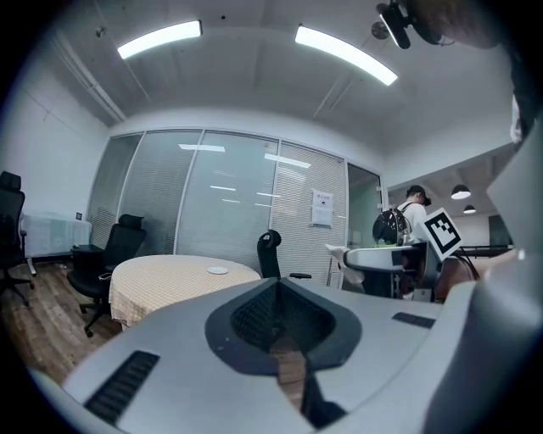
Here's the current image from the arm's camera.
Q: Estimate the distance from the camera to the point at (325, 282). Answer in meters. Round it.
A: 1.6 m
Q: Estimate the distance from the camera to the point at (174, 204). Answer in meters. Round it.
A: 1.3 m
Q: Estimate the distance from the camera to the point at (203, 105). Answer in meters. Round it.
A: 1.5 m
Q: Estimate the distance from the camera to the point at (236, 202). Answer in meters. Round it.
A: 1.5 m
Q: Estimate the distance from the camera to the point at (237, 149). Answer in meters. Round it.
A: 1.5 m
